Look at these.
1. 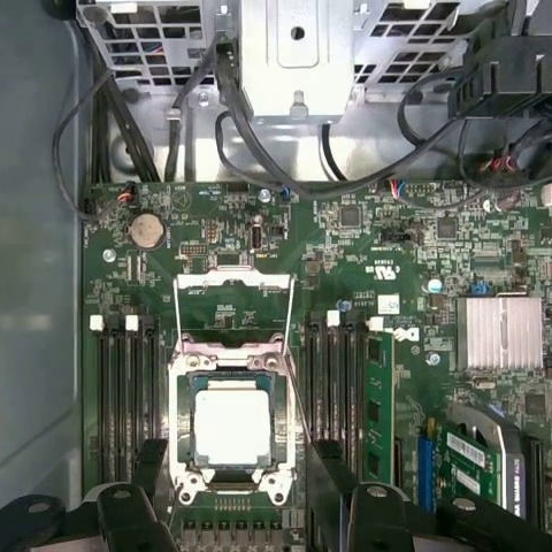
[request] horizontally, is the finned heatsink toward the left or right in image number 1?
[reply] right
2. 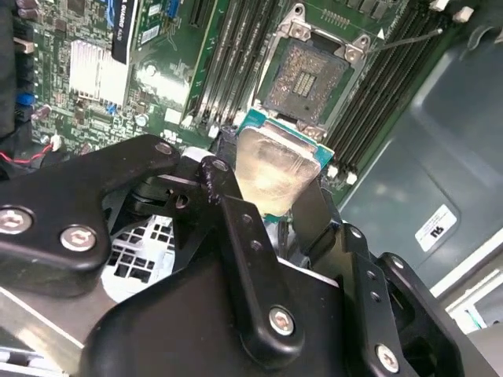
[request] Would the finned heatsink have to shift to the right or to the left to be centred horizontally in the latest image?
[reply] right
